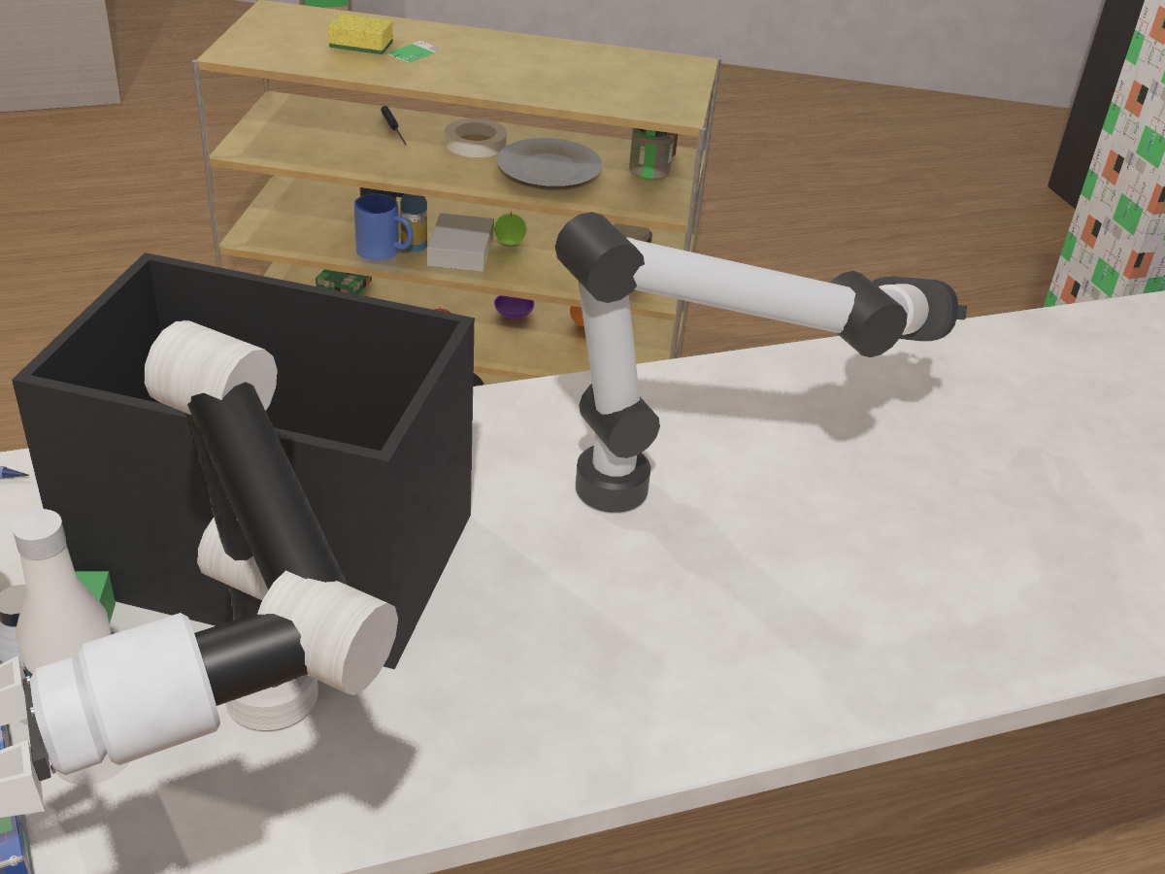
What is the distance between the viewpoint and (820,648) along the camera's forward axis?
3.740ft

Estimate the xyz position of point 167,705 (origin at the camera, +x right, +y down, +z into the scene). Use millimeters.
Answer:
(-216, 140, 693)

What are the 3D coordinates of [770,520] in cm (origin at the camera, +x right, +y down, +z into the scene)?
(17.9, 7.9, 126.7)

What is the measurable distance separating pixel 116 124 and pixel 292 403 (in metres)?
2.753

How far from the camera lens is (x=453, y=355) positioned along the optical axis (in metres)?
1.069

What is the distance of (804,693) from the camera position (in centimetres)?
109.8

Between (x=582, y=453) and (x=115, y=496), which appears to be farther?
(x=582, y=453)

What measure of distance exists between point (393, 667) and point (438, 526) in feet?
0.410

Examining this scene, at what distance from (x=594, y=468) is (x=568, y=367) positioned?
50.65 inches

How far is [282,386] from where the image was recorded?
119.4 cm

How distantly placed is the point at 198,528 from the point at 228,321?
20.9 cm

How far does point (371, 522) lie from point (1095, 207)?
1.269m

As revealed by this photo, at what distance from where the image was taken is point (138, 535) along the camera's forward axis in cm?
107.0

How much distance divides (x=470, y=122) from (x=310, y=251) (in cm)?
38.0

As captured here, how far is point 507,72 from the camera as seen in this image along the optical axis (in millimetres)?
2278

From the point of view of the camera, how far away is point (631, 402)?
3.930 ft

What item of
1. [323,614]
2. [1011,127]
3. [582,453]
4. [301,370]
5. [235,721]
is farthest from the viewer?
[1011,127]

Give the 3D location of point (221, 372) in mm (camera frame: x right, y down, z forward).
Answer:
(-219, -39, 808)

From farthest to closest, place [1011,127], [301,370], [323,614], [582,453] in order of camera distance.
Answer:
[1011,127], [582,453], [301,370], [323,614]

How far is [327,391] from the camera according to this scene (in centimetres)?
118.4

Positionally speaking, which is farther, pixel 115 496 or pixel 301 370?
pixel 301 370

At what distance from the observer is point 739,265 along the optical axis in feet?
3.690
